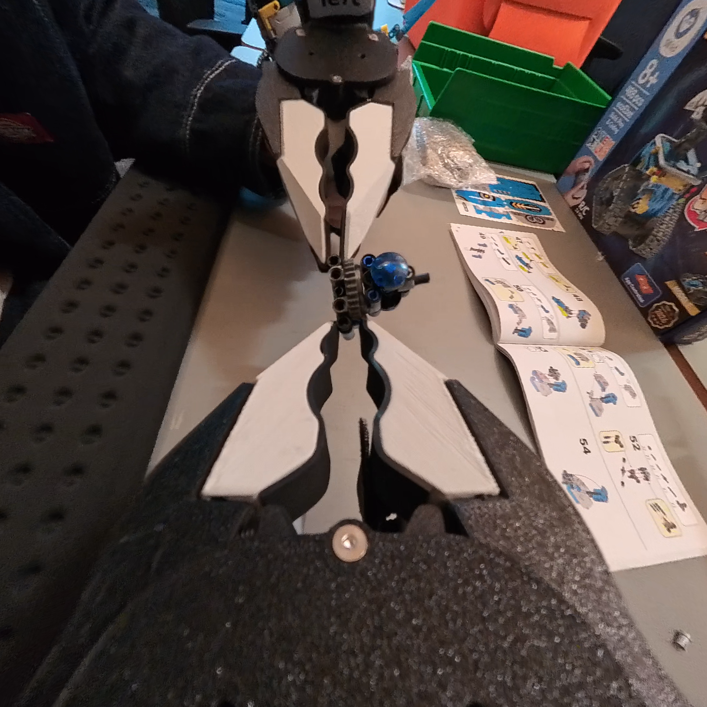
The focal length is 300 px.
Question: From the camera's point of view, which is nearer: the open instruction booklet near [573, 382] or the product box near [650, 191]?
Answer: the open instruction booklet

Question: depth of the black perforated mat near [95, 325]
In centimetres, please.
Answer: 20.1 cm

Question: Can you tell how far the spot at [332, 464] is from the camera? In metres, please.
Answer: 0.206 m

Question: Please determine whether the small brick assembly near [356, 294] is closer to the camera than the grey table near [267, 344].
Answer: yes

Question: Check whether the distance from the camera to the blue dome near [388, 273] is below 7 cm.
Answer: no

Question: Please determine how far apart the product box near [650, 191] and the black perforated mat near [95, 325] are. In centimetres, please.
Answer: 58.2 cm

